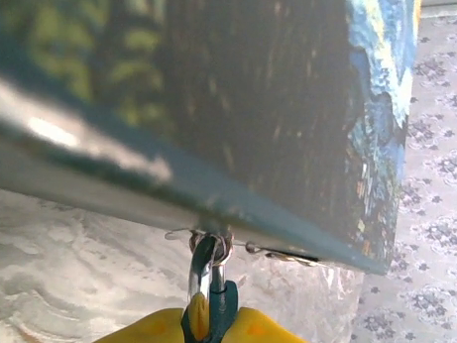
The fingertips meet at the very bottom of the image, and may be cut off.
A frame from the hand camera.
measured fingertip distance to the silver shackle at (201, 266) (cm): 2.2
